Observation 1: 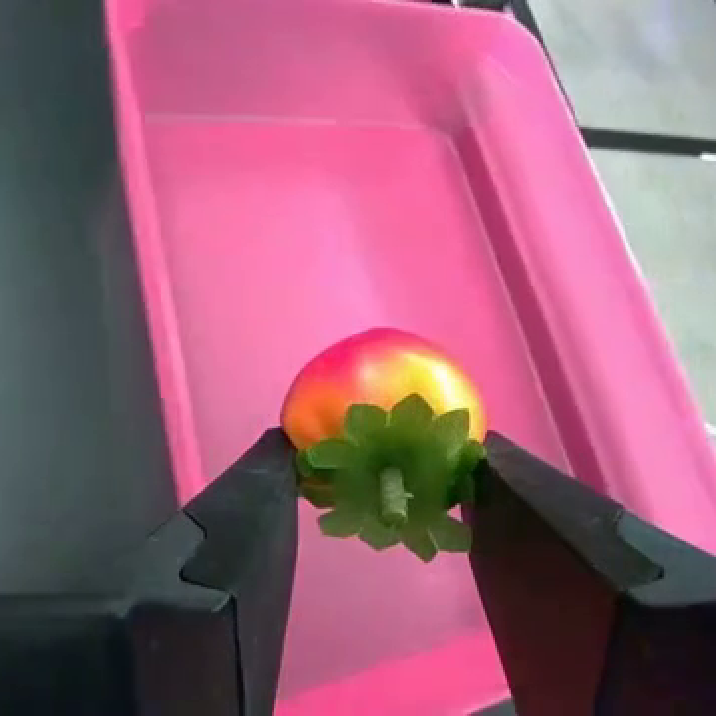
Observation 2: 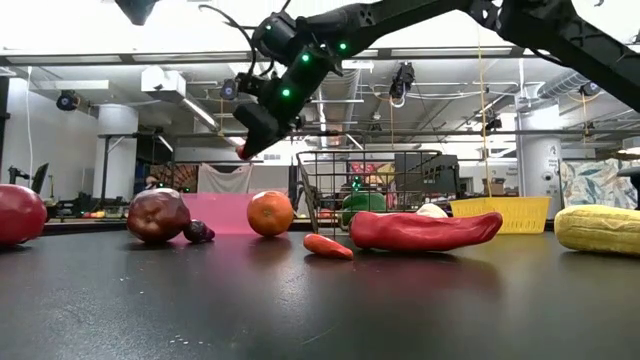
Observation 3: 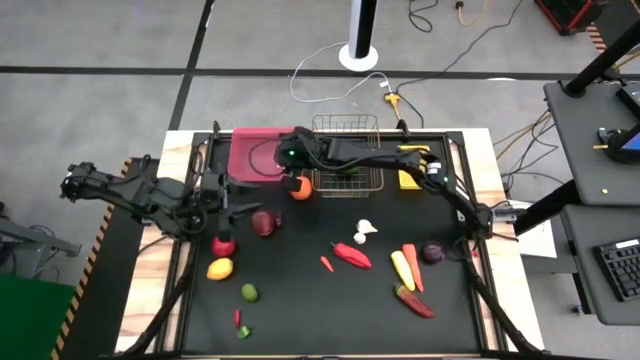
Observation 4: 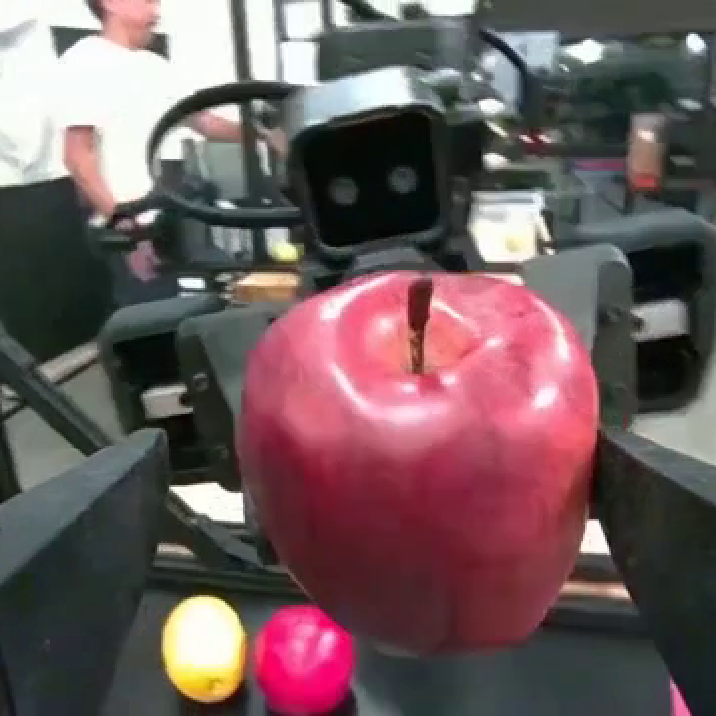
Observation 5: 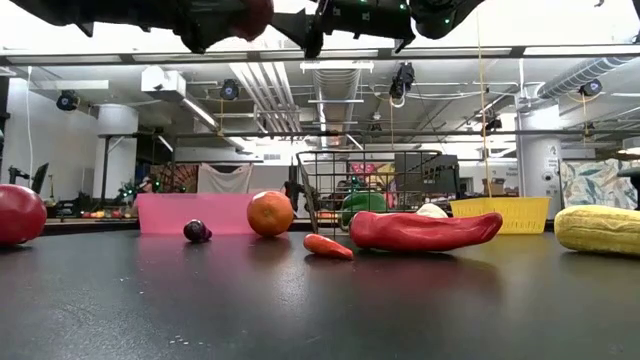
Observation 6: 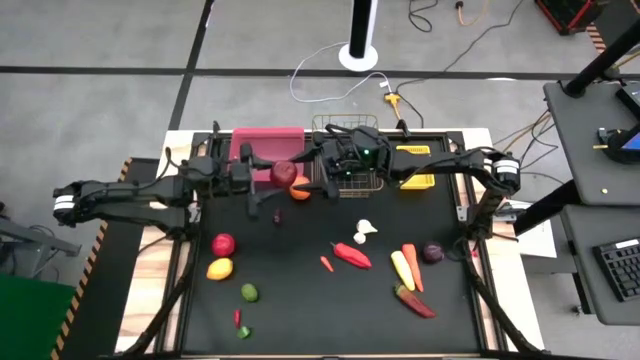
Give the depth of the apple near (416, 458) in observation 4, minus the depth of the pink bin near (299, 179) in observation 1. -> -7.9 inches
